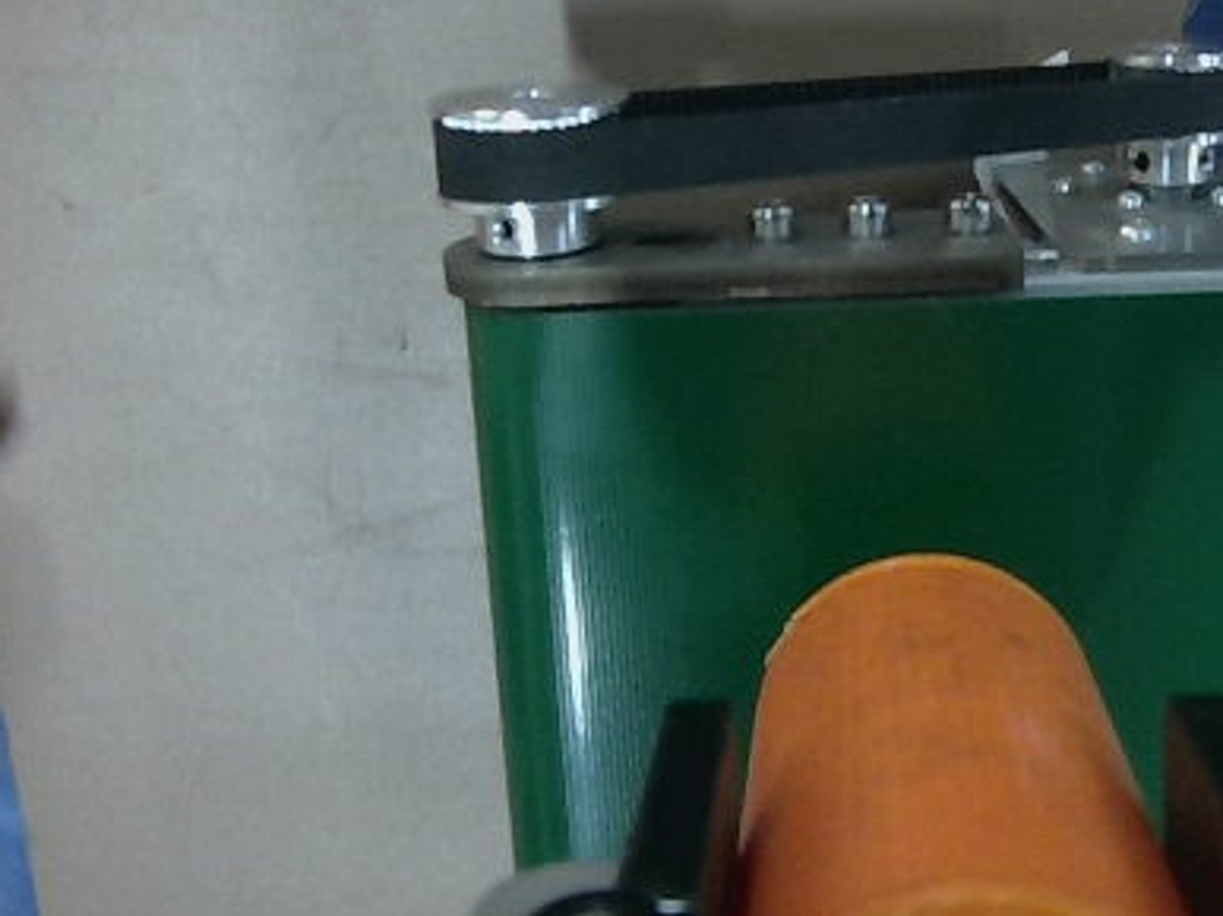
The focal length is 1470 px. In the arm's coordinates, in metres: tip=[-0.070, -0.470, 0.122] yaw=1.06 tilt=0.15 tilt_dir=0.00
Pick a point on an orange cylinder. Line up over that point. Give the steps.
Orange cylinder: at (952, 848)
Going straight down, the gripper lands at: (888, 556)
Error right in the picture ~ -0.004 m
Error up in the picture ~ 0.015 m (measured in the arm's xy plane; from this camera angle, the point appears below the landing spot)
Picture right, in the arm's axes = (cos(yaw), sin(yaw)) = (cos(1.06), sin(1.06)) = (0.489, 0.872)
Picture up, in the arm's axes = (-sin(yaw), cos(yaw)) = (-0.872, 0.489)
Move = error right * picture right + error up * picture up = -0.004 * (0.489, 0.872) + 0.015 * (-0.872, 0.489) = (-0.015, 0.004) m
Target = tip + move = (-0.070, -0.470) + (-0.015, 0.004) = (-0.085, -0.466) m
Distance to move = sqrt((-0.015)**2 + 0.004**2) = 0.016 m
Lined up before moving (within 0.02 m)? 0.016 < 0.02, so yes
